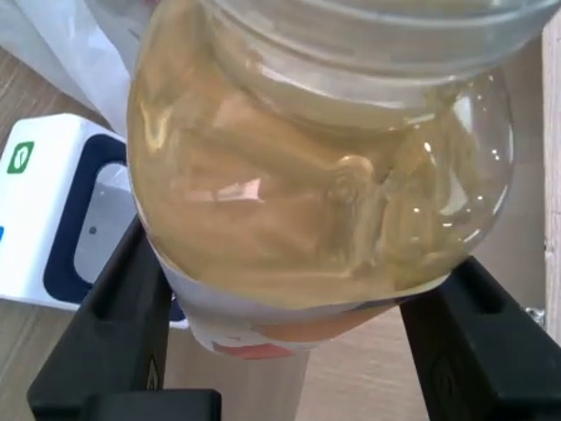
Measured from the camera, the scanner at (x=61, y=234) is 186 mm away.
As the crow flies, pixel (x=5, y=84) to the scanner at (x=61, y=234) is 88 mm.
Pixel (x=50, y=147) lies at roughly 189 mm from the camera.
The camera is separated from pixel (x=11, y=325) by 199 mm.
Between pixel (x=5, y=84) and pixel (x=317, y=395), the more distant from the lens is pixel (x=317, y=395).
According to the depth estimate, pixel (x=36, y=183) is 185 mm from the camera.
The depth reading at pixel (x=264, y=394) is 387 mm.
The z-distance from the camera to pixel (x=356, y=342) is 407 mm.
